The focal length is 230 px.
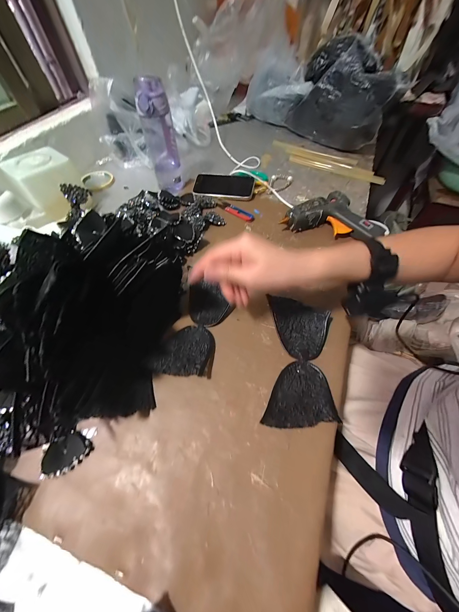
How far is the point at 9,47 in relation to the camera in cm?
53.0

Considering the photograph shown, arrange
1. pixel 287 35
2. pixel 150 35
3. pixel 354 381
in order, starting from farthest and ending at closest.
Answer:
pixel 287 35 > pixel 150 35 > pixel 354 381

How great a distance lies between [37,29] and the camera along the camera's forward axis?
24.15 inches

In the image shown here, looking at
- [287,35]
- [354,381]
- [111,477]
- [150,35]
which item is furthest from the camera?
[287,35]

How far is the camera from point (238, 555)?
0.240m

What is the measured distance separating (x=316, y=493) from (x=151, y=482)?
0.641 feet

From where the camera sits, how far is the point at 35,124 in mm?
573

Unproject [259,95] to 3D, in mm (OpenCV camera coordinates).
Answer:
(103, -727, 789)

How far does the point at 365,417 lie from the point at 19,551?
47.7 centimetres

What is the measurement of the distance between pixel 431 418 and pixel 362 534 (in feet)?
0.690

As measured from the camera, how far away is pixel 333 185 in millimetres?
624

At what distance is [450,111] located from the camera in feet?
2.513

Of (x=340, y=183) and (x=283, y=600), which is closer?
(x=283, y=600)

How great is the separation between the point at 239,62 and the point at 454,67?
2.696 ft

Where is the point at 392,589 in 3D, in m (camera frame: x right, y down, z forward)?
(0.229, 0.400, 0.322)

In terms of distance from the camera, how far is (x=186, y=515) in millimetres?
261

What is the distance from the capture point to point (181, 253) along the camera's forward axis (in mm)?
465

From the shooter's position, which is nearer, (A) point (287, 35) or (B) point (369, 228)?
(B) point (369, 228)

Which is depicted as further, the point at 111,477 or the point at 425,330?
the point at 425,330

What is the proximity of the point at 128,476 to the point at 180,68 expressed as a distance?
116.3cm

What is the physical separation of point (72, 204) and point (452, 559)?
0.847m

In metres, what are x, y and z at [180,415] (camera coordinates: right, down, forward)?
(-0.069, 0.152, 0.318)

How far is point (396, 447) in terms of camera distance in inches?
12.64
